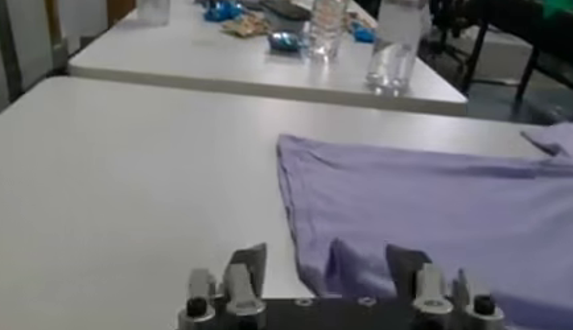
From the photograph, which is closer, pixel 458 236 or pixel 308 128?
pixel 458 236

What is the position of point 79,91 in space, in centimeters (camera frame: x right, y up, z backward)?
(-24.3, 8.6, -51.5)

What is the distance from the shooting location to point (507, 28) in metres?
2.686

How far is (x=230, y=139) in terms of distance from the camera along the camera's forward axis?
463mm

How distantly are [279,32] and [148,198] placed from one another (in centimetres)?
60.1

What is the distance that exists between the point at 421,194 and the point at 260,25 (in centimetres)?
56.2

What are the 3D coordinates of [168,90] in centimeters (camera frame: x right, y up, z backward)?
(-14.9, 9.5, -55.3)

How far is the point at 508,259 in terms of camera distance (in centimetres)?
34.4

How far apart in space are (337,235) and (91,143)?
0.819 ft

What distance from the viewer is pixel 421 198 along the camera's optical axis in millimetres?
410

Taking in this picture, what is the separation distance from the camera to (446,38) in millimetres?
3900

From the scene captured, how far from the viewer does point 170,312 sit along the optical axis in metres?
0.264

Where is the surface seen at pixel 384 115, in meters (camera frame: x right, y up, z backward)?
(0.130, 0.066, -0.570)

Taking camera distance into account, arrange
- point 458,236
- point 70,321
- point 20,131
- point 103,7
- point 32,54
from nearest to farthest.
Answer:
point 70,321, point 458,236, point 20,131, point 32,54, point 103,7

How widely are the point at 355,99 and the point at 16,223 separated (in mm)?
459

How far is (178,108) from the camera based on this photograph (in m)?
0.511

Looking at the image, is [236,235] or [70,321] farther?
[236,235]

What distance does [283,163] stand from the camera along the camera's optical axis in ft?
1.403

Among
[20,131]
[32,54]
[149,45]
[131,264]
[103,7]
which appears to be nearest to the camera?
[131,264]

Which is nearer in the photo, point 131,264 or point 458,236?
point 131,264

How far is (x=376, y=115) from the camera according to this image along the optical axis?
56.7cm

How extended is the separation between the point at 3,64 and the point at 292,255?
1.842 meters

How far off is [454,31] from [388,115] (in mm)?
3624
